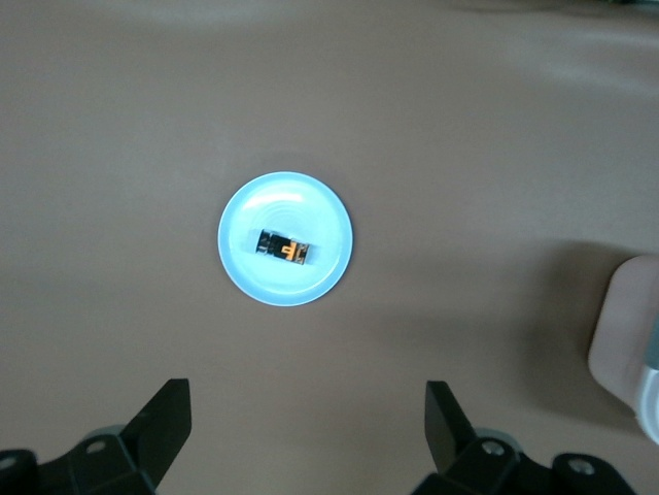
How far away does the spot at pixel x=464, y=268 sit from the point where this was shot?
57.0cm.
How far away does the spot at pixel x=562, y=250 sit from the point where this was shot?
56.6cm.
How far away does the spot at pixel x=115, y=105 sit from the point where this was shot?
55.9cm.
How far away does the spot at pixel x=643, y=180 sit from the point where this was shot?
55.6cm.
How far away does the spot at pixel x=633, y=75 sit from the point where this was shot?
54.5cm.
How far away does the spot at pixel x=443, y=411 sit from the point where this was shot?
12.6cm.
